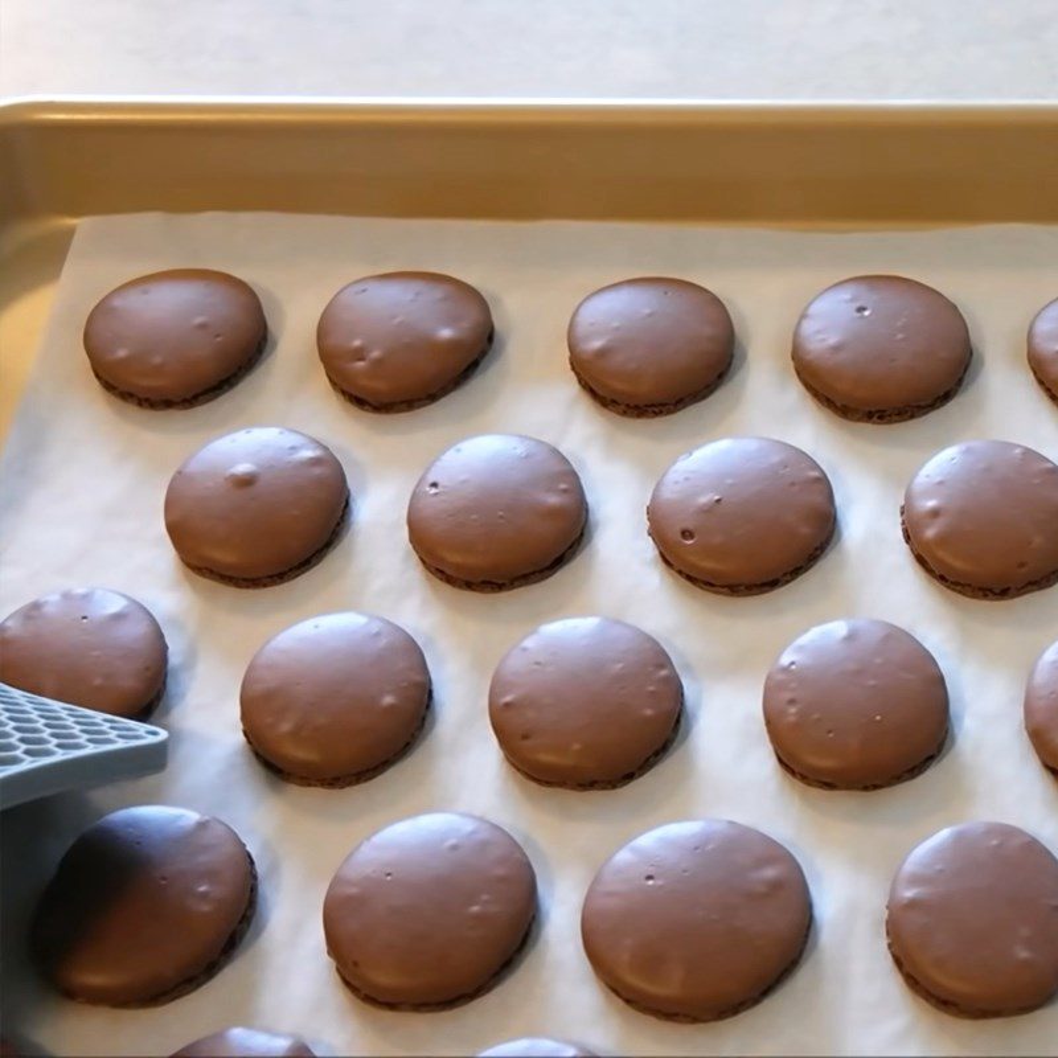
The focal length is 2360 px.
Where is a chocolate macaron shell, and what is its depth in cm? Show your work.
Position in the image: (697, 918)
Endpoints: (586, 947), (806, 892)
Apparent span = √((806 − 586)² + (947 − 892)²) = 227 px
Real span ≈ 4.4 cm
Distance from the camera = focal length × real span ÷ apparent span = 2360 × 4.4 ÷ 227 = 45.7 cm
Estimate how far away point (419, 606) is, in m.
0.522
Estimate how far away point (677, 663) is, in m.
0.506
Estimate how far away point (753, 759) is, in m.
0.490
